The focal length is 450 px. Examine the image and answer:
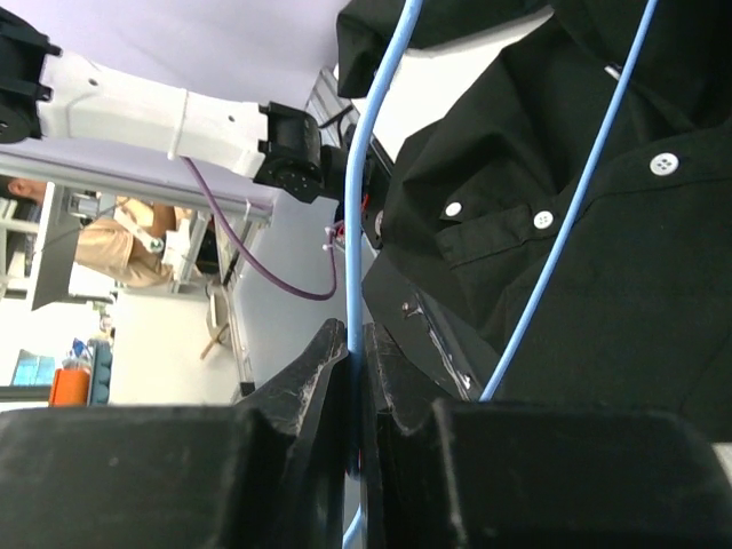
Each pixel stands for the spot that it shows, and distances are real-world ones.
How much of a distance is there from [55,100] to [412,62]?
363 mm

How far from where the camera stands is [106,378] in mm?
2894

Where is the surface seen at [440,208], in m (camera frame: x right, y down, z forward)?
(0.062, -0.050, 0.357)

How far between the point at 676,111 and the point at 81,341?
3.670m

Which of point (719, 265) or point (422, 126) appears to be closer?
point (719, 265)

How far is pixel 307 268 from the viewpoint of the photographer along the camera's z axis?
27.46 inches

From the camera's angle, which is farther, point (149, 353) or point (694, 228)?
point (149, 353)

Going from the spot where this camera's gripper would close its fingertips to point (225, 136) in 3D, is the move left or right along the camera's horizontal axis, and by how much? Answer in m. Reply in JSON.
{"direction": "left", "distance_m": 0.132}

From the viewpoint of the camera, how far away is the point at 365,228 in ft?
1.794

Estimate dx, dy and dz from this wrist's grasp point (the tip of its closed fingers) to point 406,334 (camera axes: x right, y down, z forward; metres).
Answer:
(0.046, 0.045, 0.304)

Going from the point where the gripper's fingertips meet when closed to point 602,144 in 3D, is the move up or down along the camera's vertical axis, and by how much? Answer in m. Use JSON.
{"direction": "up", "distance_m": 0.088}

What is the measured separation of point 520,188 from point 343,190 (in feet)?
0.883

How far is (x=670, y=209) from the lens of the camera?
0.211 metres

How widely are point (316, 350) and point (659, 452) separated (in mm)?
84

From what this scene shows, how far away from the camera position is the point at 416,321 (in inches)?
17.38

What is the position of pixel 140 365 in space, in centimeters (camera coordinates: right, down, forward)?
(-152.6, 64.4, 305.4)

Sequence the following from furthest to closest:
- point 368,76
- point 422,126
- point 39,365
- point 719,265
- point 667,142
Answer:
point 39,365, point 368,76, point 422,126, point 667,142, point 719,265

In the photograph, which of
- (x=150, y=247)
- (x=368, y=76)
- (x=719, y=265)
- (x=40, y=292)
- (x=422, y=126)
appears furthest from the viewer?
(x=150, y=247)

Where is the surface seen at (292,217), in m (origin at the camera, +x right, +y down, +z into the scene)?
(-0.124, -0.094, 0.788)

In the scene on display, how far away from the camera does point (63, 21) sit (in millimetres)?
596

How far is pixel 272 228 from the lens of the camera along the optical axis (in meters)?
0.869

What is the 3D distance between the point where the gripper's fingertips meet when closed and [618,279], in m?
0.143

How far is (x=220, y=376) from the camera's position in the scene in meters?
3.235

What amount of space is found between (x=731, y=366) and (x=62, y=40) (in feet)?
2.599

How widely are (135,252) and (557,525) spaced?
1855mm

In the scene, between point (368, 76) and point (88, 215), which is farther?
point (88, 215)

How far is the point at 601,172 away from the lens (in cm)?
24.8
